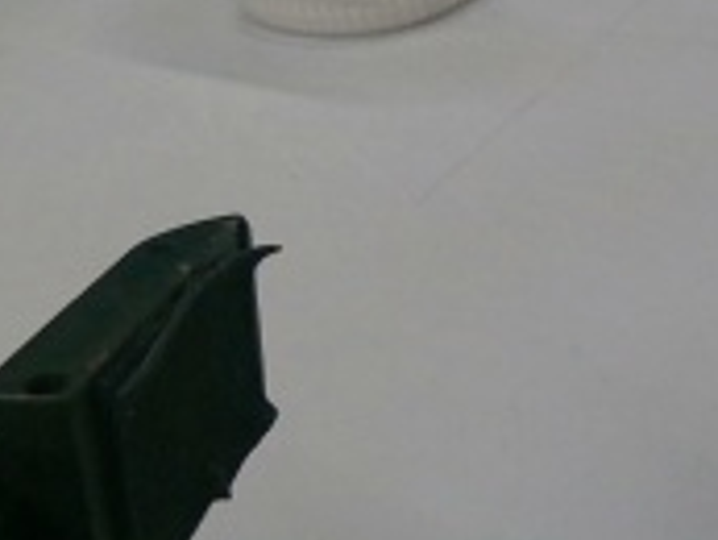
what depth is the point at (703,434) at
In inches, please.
approx. 7.2 inches
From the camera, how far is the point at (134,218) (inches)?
approx. 12.2 inches
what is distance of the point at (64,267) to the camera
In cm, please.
approx. 29.4 centimeters
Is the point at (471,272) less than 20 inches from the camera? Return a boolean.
true
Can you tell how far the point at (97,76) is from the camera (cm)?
approx. 42.0 centimeters
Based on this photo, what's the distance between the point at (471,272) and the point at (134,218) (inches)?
approx. 4.8 inches
